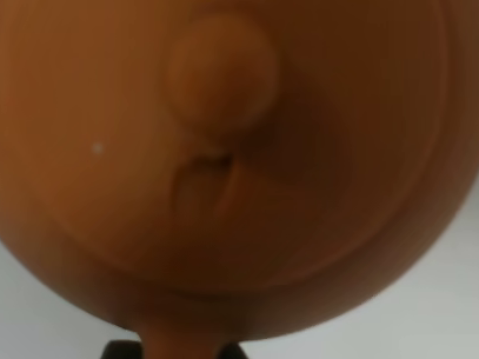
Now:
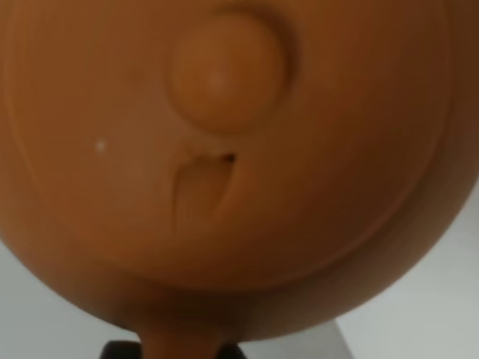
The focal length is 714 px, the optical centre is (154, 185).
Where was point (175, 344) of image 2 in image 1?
moved
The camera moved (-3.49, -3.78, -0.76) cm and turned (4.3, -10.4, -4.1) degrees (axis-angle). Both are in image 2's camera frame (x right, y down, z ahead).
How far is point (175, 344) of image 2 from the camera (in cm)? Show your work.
In image 1: it moved, so can't triangulate
Depth by eye ≈ 9.9 cm
